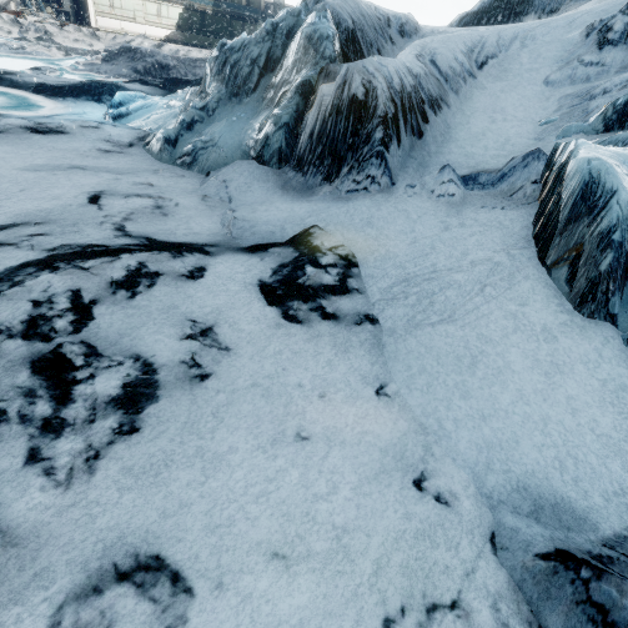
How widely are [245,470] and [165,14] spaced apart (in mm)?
44236

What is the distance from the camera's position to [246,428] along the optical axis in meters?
4.25

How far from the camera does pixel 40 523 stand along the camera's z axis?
3.24 metres

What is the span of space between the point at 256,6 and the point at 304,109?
38449 millimetres

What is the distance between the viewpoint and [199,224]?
8.50 metres

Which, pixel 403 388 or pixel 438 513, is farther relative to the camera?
pixel 403 388

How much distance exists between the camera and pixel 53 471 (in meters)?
3.58

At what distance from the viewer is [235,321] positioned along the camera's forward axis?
18.2 feet

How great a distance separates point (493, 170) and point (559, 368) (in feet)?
16.3

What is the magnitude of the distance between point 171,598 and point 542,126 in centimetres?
1086

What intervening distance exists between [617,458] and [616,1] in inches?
610

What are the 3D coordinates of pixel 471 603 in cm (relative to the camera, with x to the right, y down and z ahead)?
(123, 226, 301)

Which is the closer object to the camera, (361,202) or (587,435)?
(587,435)

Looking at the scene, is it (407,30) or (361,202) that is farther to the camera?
(407,30)

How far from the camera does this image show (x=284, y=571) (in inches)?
125

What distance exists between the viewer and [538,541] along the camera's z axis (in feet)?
10.5

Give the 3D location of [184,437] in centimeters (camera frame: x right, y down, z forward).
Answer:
(-126, 122, 405)

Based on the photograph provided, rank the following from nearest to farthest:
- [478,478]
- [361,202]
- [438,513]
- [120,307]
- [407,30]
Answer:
1. [438,513]
2. [478,478]
3. [120,307]
4. [361,202]
5. [407,30]

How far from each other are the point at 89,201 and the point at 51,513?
22.8ft

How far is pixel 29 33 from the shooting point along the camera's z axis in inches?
1217

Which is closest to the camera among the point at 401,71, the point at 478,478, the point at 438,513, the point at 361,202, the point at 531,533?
the point at 531,533

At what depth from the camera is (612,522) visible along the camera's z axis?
3360 mm

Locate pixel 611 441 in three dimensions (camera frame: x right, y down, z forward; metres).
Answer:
(3.14, 1.35, 3.95)
